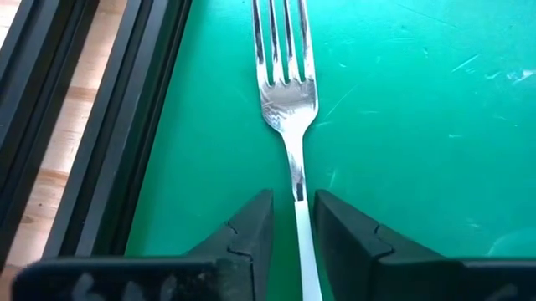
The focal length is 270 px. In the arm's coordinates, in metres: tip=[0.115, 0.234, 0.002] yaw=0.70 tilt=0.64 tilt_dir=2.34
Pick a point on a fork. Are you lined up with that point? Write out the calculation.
Fork: pixel (286, 92)
Spot straight below the gripper: (295, 200)
Offset right in the picture ≈ -0.003 m
Offset up in the picture ≈ 0.048 m
Picture right, in the arm's axes = (cos(yaw), sin(yaw)) = (cos(0.70), sin(0.70)) = (0.765, 0.644)
Picture up, in the arm's axes = (-sin(yaw), cos(yaw)) = (-0.644, 0.765)
Move = offset right × picture right + offset up × picture up = -0.003 × (0.765, 0.644) + 0.048 × (-0.644, 0.765) = (-0.033, 0.035) m
New position = tip + move = (0.115, 0.234) + (-0.033, 0.035) = (0.082, 0.269) m
Distance to move = √((-0.033)² + 0.035²) = 0.048 m
Lined up (within 0.02 m)? 0.048 ≥ 0.02, so no
